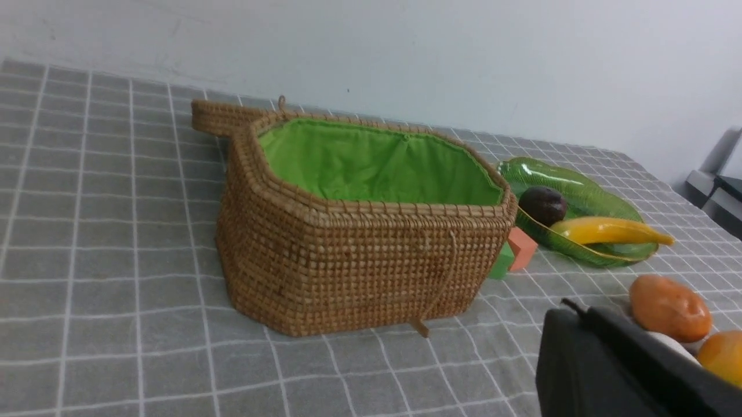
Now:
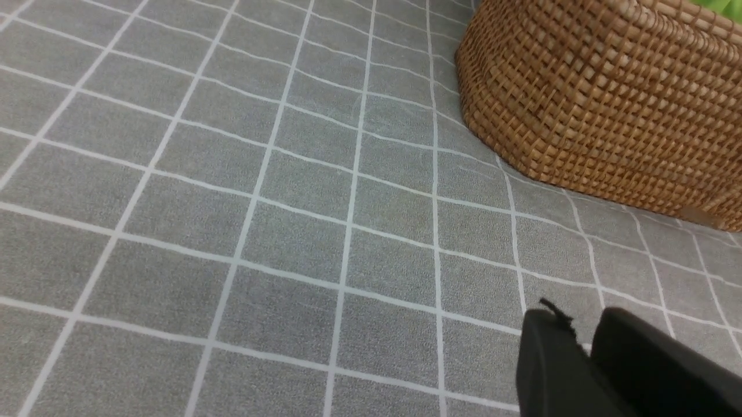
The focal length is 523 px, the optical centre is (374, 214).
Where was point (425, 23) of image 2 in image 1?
[185, 215]
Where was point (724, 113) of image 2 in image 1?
[405, 255]
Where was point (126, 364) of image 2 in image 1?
out of view
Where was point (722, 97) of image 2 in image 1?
[399, 247]
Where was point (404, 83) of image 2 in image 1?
[174, 287]
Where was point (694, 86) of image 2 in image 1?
[377, 247]
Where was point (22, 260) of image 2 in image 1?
out of view
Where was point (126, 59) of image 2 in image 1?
out of view
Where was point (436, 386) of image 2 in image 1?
out of view
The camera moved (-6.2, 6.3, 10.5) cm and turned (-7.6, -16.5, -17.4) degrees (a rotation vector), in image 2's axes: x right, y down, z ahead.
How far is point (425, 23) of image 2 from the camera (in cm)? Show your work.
In image 1: (185, 215)
Lens distortion: small
Corrected for the turn = (185, 215) rotated by (7.6, 16.5, 17.4) degrees = (358, 116)
Shift in y = 116 − 23 = 93 px
Pixels from centre = 116 − 214 = -98 px
Depth = (focal length × move down − pixels from centre × move ahead) ÷ shift = (523 × 6.3 − (-98) × 10.5) ÷ 93 = (3294.9 − (-1029)) ÷ 93 = 4323.9 ÷ 93 = 46.5 cm
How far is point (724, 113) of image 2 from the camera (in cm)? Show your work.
In image 1: (405, 255)
Lens distortion: small
Corrected for the turn = (405, 255) rotated by (7.6, 16.5, 17.4) degrees = (557, 218)
Shift in x = 557 − 724 = -167 px
Pixels from centre = 557 − 374 = 183 px
Depth = (focal length × move right − pixels from centre × move ahead) ÷ shift = (523 × (-6.2) − 183 × 10.5) ÷ (-167) = (-3242.6 − 1921.5) ÷ (-167) = -5164.1 ÷ (-167) = 30.9 cm
